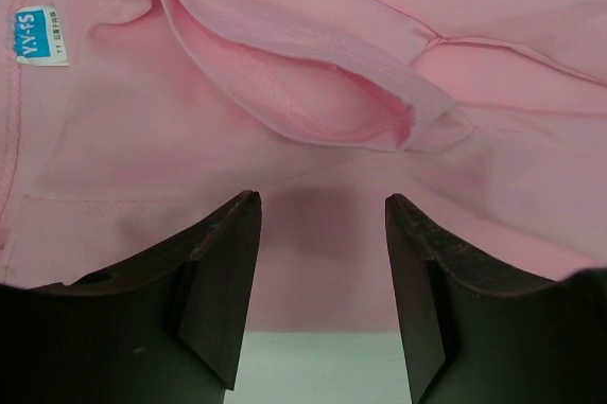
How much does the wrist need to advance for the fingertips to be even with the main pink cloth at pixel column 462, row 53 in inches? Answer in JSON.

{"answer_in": 2.6}

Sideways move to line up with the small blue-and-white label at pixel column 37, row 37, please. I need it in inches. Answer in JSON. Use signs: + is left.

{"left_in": 4.8}

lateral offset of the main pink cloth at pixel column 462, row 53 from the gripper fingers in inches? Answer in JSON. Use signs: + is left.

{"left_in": -2.3}

